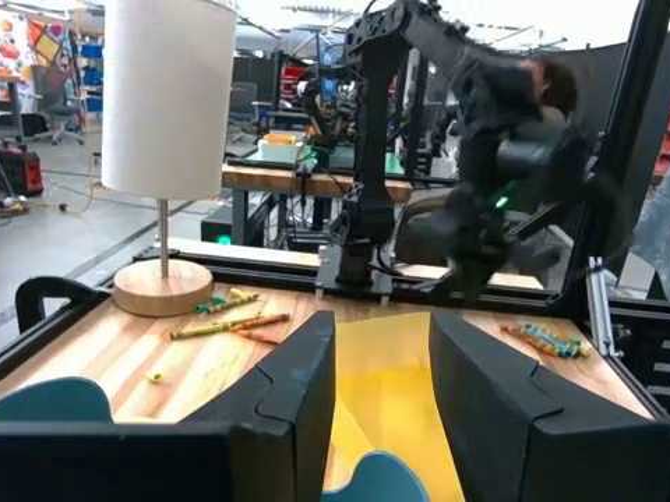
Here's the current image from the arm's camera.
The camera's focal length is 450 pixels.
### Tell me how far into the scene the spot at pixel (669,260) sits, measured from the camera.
The spot at pixel (669,260) sits about 2402 mm away.

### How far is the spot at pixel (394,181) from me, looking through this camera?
The spot at pixel (394,181) sits about 1735 mm away.

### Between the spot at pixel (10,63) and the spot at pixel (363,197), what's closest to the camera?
The spot at pixel (363,197), I think.

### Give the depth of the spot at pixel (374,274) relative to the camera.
Approximately 793 mm.

